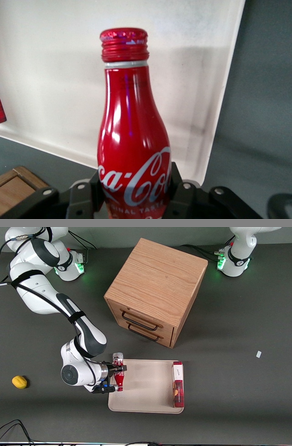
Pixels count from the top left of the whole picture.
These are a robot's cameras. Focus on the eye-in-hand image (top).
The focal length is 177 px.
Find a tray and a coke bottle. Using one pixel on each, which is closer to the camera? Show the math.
Tray: pixel (55, 82), depth ≈ 22.7 cm
Coke bottle: pixel (132, 137), depth ≈ 9.6 cm
Depths: 9.6 < 22.7
Closer to the camera: coke bottle
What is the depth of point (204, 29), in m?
0.153
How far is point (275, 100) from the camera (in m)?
0.152
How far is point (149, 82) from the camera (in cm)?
10.3
